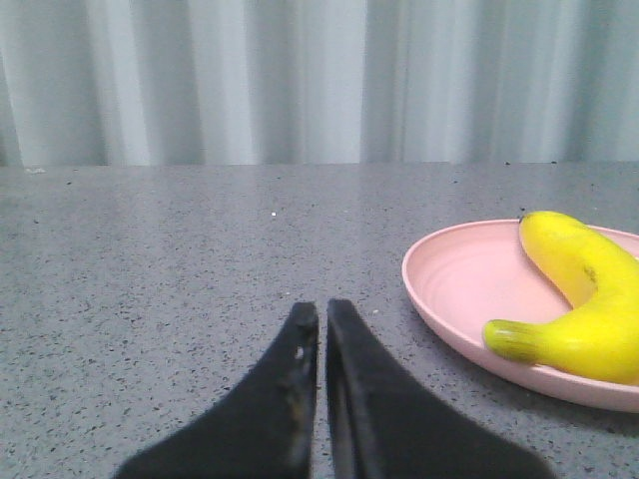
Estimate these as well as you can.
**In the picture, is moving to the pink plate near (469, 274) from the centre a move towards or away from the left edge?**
away from

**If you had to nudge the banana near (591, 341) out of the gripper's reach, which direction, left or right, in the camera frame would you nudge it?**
right

